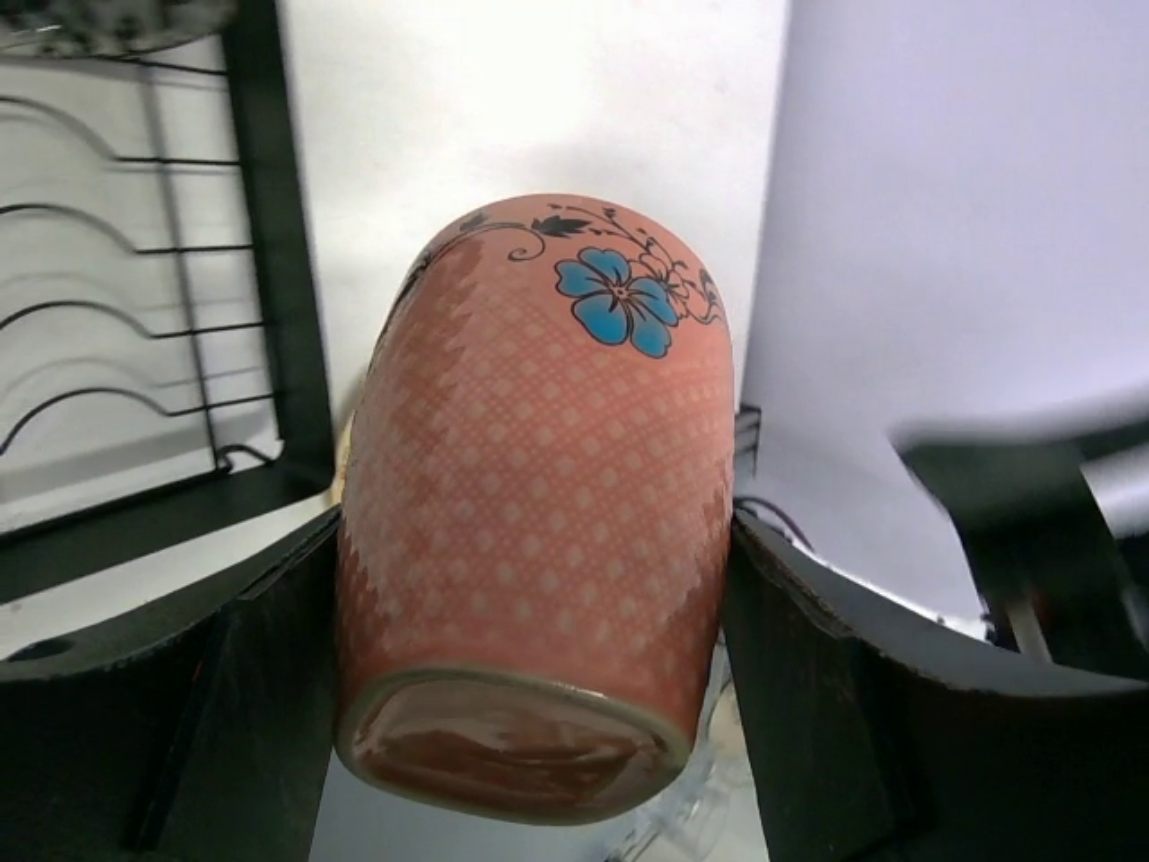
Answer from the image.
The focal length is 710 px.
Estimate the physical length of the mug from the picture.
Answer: 0.116 metres
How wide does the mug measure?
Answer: 0.064 metres
